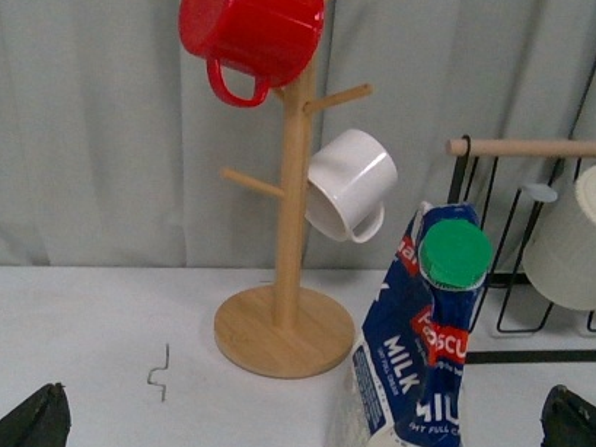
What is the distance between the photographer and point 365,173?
0.470 m

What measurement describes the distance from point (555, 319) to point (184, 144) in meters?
0.383

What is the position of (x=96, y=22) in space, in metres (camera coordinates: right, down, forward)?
(-0.160, -0.159, 0.460)

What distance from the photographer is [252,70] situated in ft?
1.245

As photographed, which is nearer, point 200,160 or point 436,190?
point 200,160

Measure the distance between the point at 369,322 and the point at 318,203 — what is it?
160 millimetres

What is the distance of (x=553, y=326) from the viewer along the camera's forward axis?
0.559m

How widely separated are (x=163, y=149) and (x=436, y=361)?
34.9 cm

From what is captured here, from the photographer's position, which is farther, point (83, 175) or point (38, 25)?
point (83, 175)

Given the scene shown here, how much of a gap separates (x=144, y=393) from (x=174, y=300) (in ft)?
0.429

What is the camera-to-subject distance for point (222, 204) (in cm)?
56.0

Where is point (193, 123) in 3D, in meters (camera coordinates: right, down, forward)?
(-0.092, -0.087, 0.507)

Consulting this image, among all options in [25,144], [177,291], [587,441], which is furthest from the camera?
[177,291]

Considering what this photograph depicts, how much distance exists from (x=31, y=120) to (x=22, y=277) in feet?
0.594

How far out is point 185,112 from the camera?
50.1cm

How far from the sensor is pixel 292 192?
1.477ft

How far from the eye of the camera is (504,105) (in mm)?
543

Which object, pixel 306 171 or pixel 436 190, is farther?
pixel 436 190

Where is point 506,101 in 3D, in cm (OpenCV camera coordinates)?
(18.2, -10.7, 54.1)

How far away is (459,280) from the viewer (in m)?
0.257

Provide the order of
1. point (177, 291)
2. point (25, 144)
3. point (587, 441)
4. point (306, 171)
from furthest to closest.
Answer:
point (177, 291)
point (25, 144)
point (306, 171)
point (587, 441)

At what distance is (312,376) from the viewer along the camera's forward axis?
47.7cm

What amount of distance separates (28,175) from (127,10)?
0.588 ft
